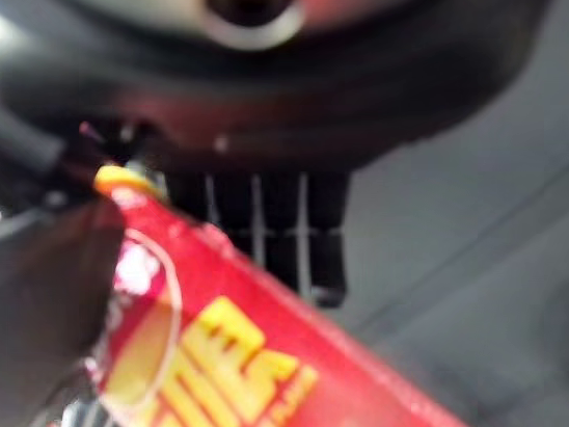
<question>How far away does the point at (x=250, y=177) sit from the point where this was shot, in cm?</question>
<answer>It's 10.4 centimetres away.</answer>
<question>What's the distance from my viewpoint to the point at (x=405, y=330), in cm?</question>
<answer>About 48.4 centimetres from the camera.</answer>
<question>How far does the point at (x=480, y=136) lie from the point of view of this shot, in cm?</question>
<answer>34.7 centimetres.</answer>
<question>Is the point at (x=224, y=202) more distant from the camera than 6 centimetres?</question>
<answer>Yes</answer>
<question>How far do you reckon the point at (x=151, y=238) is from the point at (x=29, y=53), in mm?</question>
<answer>approx 49 millimetres</answer>
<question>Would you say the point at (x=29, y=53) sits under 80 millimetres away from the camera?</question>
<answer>Yes</answer>
